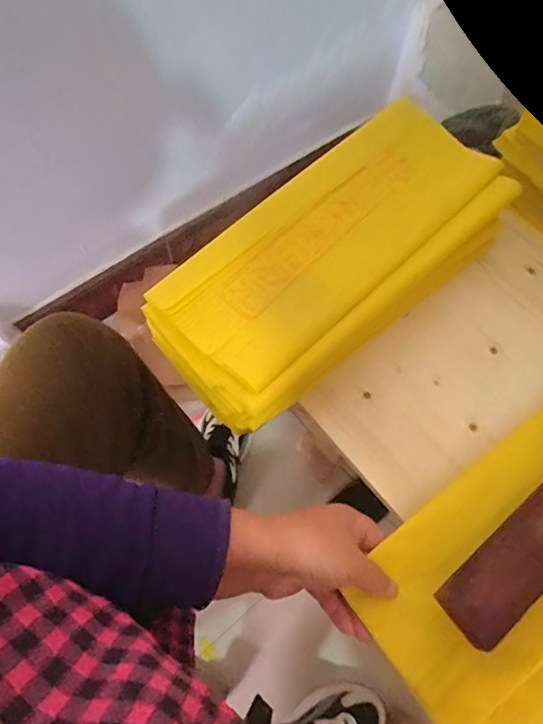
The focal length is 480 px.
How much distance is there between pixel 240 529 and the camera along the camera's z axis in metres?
0.315

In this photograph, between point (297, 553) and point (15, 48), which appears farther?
point (15, 48)

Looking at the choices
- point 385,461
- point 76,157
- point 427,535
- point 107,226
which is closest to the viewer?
point 427,535

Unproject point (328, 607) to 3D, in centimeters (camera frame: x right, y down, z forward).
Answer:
(4.3, 18.5, 36.2)

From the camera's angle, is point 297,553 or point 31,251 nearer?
point 297,553

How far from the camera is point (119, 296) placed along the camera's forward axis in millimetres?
926

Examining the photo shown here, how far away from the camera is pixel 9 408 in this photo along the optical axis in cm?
47.4

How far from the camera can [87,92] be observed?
569mm

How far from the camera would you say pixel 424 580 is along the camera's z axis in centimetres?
37.1

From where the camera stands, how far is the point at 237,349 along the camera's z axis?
1.273ft

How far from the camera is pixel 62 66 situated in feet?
1.627

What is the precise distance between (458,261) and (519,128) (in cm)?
18.7

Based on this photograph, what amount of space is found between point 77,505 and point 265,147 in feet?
2.752

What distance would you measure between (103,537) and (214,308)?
194mm

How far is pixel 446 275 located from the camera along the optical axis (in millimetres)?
499

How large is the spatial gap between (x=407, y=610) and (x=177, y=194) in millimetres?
779

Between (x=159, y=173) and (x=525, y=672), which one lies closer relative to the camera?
(x=525, y=672)

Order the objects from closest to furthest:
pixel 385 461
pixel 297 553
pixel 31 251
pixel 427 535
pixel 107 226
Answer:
pixel 297 553
pixel 427 535
pixel 385 461
pixel 31 251
pixel 107 226

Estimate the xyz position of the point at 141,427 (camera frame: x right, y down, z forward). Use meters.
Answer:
(-0.147, 0.074, 0.542)

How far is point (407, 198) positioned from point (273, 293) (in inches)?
6.98

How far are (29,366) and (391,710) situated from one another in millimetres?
659

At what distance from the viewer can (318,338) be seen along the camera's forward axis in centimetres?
39.8

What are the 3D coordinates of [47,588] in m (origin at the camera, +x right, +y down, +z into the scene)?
(-0.103, 0.104, 0.220)
